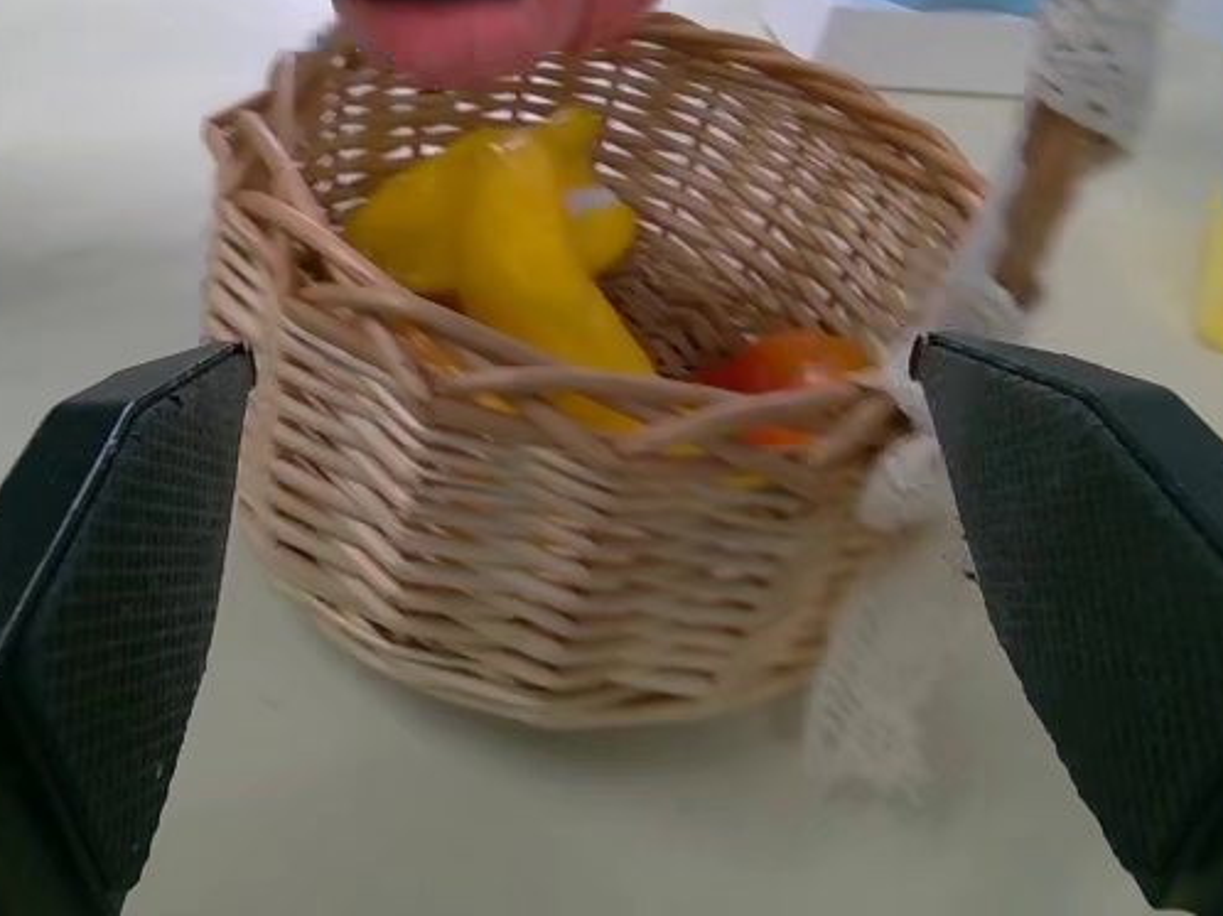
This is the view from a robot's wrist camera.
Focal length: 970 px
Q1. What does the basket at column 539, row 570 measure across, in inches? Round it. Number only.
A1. 5

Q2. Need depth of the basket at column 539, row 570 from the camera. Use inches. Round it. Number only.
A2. 7

